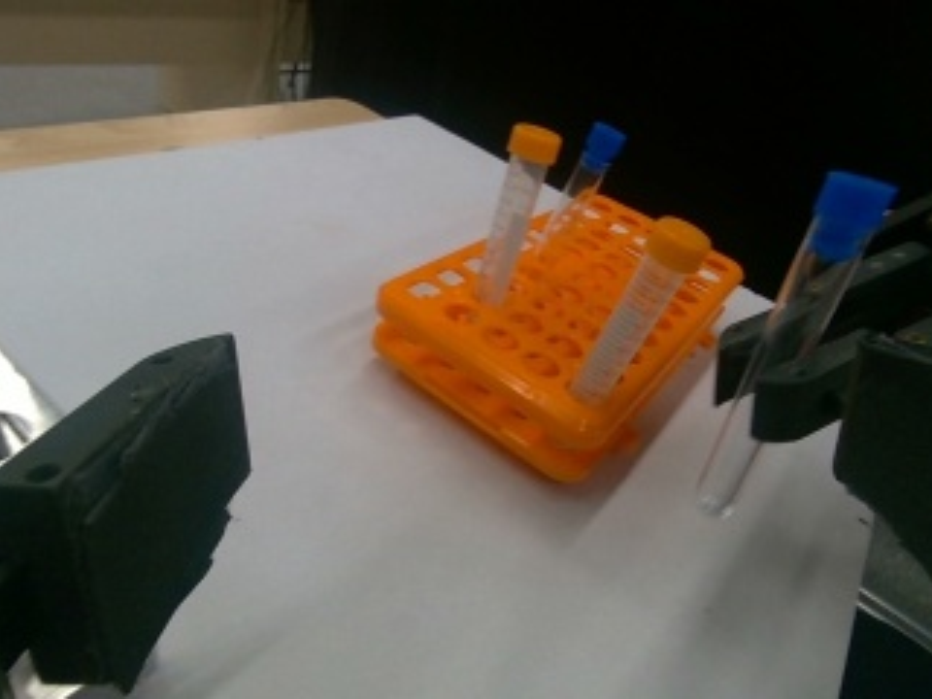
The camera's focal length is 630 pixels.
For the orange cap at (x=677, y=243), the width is 0.8 inches.
